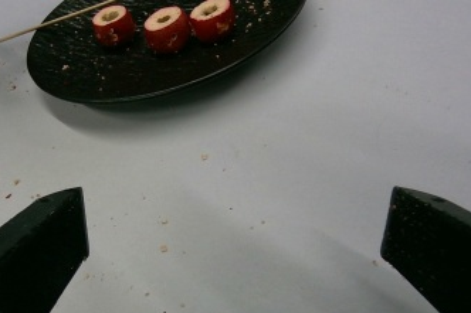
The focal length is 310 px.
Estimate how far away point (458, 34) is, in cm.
16.9
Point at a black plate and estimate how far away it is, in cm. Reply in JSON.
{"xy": [85, 74], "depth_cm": 20.3}
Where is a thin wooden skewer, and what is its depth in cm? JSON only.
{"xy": [14, 36], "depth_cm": 30.1}
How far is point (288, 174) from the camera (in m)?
0.143
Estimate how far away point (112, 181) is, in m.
0.165
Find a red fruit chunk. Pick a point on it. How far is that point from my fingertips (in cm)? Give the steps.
Where the fingertips would meet: pixel (229, 187), depth ~ 11.2 cm
Red fruit chunk: pixel (114, 26), depth ~ 21.4 cm
Forward = object depth - fingertip depth = 21.4 - 11.2 = 10.2 cm
Right of the fingertips ~ -7.2 cm
Down from the fingertips ~ -10.7 cm
Distance = sqrt(forward**2 + right**2 + down**2) = sqrt(10.2**2 + (-7.2)**2 + (-10.7)**2) = 16.4 cm
